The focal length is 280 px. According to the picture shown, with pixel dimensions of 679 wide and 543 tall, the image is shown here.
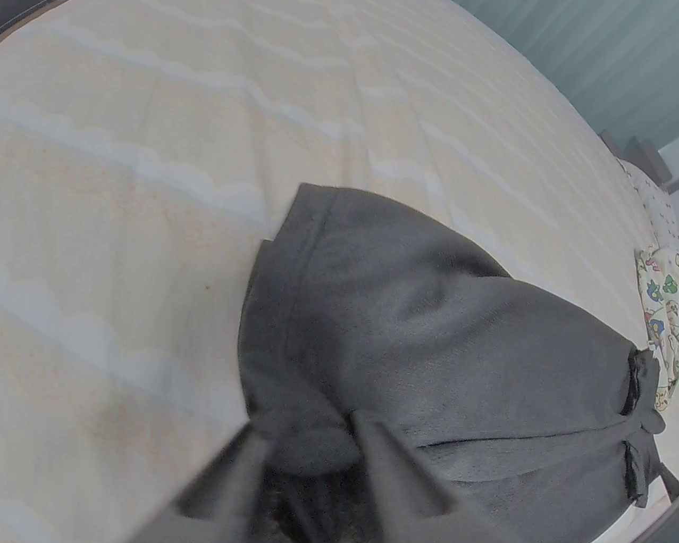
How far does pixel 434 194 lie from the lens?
16.6cm

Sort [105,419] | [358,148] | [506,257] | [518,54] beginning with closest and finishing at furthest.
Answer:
[105,419] → [358,148] → [506,257] → [518,54]

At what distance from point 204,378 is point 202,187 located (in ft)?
0.26

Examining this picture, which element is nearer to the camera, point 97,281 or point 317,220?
point 97,281

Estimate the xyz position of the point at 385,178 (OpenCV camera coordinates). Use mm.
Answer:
(26, -52, 151)

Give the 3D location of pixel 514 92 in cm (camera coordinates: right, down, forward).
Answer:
(31.5, -31.4, 39.5)

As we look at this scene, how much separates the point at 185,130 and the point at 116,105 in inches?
1.76

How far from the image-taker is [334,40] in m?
0.20

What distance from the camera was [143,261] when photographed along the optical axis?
0.09 m

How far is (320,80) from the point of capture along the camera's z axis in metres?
0.17

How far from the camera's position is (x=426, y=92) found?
8.85 inches

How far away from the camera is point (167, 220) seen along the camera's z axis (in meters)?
0.10

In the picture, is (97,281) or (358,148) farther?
(358,148)

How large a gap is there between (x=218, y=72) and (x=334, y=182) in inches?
4.11

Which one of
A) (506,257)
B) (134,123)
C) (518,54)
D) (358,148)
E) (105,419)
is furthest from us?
(518,54)

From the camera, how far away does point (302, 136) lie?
0.14m

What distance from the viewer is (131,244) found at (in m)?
0.09

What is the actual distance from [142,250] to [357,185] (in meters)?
0.10

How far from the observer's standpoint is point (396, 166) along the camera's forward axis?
160 mm

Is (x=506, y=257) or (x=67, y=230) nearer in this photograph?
(x=67, y=230)

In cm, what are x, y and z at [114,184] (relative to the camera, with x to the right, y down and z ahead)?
(-9.3, -3.7, 9.1)

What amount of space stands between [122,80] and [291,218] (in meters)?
0.13

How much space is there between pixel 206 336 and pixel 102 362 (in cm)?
3.7
